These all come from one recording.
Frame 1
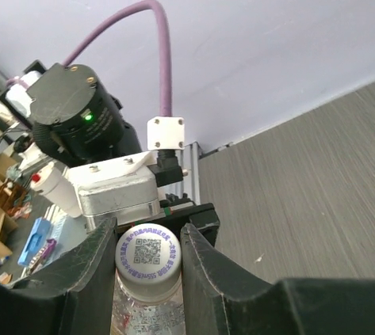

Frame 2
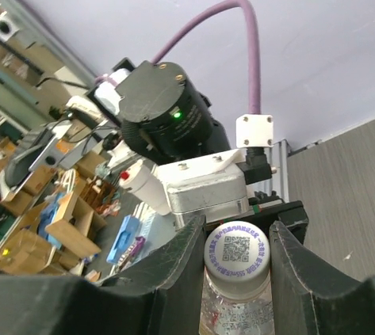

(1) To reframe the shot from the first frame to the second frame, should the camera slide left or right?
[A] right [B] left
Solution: [B]
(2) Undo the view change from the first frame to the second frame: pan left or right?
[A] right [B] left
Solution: [A]
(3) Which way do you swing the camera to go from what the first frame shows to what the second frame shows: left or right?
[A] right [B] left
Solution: [B]
